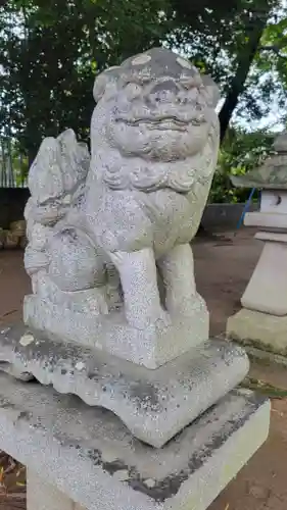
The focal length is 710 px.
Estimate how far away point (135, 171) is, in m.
1.521
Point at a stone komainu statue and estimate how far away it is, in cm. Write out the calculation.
Location: (125, 197)
Edges: (55, 327), (176, 56)
Size in the image = sqrt((176 - 55)^2 + (327 - 56)^2) = 297 px
Actual size ≈ 66.6 cm
Depth = focal length * actual size / size in the image = 710 * 66.6 / 297 = 159.2 cm
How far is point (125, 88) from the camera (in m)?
1.491
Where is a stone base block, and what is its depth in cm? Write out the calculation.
Location: (120, 330)
Edges: (24, 318), (203, 341)
Size in the image = sqrt((203 - 24)^2 + (341 - 318)^2) = 180 px
Actual size ≈ 42.9 cm
Depth = focal length * actual size / size in the image = 710 * 42.9 / 180 = 169.2 cm
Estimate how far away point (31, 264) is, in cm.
181.4
